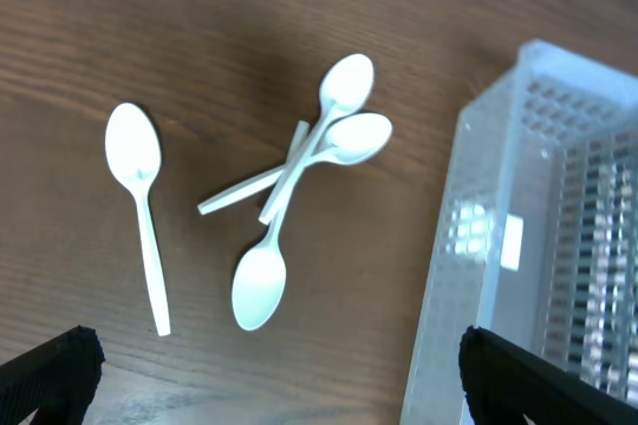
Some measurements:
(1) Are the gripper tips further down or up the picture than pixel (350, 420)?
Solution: up
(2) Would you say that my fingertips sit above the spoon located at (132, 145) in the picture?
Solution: no
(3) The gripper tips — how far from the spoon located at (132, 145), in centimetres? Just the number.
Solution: 22.5
